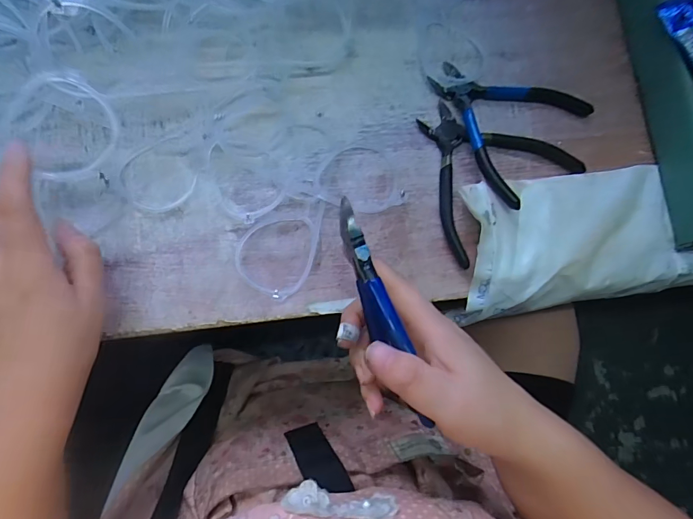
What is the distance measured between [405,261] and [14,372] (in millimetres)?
244

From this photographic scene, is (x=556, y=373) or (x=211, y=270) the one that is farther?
(x=556, y=373)

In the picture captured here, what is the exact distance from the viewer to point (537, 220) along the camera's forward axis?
1.021ft

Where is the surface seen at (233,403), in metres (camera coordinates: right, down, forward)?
(-0.122, 0.154, 0.444)

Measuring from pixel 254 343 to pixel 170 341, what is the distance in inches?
5.95

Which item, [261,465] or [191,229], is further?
[261,465]

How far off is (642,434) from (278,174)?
1.226m

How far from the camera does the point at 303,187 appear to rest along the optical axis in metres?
0.306

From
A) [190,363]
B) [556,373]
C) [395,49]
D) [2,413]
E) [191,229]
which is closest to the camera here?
[2,413]

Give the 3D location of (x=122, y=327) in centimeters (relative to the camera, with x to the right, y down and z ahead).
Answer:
(-15.4, 4.7, 28.2)

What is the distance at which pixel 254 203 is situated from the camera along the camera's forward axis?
30.3 centimetres

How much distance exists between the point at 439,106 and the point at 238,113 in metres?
0.154

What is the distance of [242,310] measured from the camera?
0.956ft

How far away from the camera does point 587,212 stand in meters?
0.316

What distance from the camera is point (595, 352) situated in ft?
3.521

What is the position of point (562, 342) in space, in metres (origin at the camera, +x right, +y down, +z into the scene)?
(0.279, 0.107, 0.544)

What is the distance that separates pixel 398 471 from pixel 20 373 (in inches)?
11.11

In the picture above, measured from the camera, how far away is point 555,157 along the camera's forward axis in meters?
0.328

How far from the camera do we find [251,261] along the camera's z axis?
297mm

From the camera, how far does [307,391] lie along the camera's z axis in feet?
1.552

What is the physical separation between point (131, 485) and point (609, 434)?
3.696ft

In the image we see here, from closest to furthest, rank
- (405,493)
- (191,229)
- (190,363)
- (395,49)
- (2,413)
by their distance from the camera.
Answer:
(2,413), (405,493), (191,229), (395,49), (190,363)

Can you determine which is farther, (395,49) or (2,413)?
(395,49)
